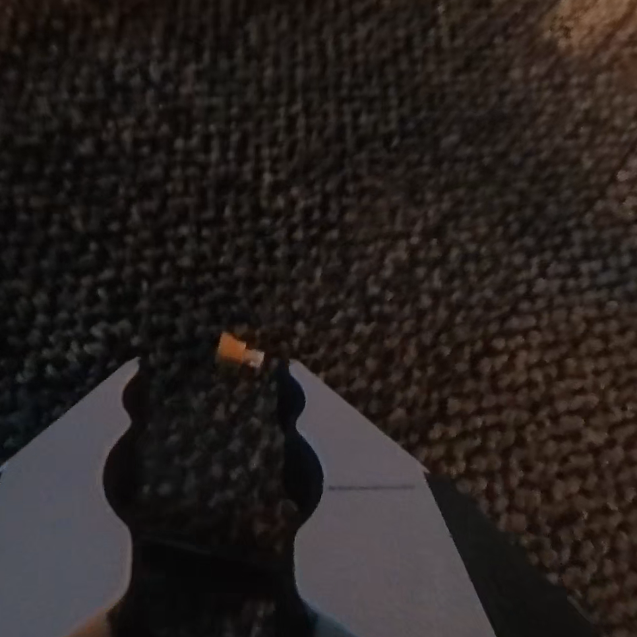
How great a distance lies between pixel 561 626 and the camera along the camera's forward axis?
0.227 feet

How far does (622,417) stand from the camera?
0.192 m

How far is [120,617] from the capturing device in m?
0.060

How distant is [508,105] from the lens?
0.252 metres

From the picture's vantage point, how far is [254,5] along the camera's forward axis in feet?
0.786

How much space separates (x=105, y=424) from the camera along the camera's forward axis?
97 millimetres

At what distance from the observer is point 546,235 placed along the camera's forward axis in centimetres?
22.3
